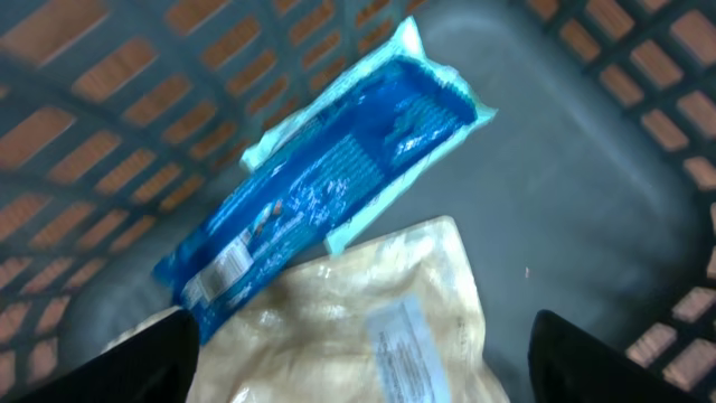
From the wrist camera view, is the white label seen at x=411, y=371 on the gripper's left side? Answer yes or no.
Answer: No
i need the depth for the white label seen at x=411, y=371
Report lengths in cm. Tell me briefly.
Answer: 18.4cm.
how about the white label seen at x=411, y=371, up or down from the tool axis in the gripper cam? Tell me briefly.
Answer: Camera frame says down.
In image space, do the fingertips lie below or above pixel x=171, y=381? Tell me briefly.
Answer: In the photo, the fingertips are above pixel x=171, y=381.
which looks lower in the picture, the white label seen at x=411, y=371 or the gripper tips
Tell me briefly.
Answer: The white label seen at x=411, y=371 is lower in the picture.
